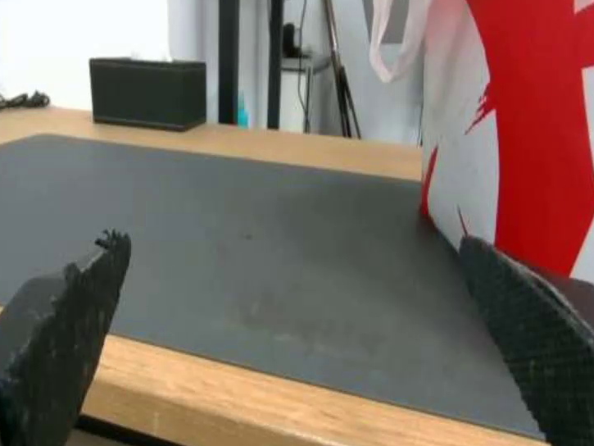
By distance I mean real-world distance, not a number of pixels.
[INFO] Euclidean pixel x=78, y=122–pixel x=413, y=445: 80.2 centimeters.
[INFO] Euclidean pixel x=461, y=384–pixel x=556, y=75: 14.1 centimeters.
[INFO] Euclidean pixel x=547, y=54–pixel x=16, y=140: 72.6 centimeters.
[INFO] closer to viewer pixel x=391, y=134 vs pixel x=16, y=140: Pixel x=16, y=140.
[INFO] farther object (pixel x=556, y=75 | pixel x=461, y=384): Pixel x=461, y=384.
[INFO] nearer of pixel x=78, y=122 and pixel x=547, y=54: Pixel x=547, y=54.
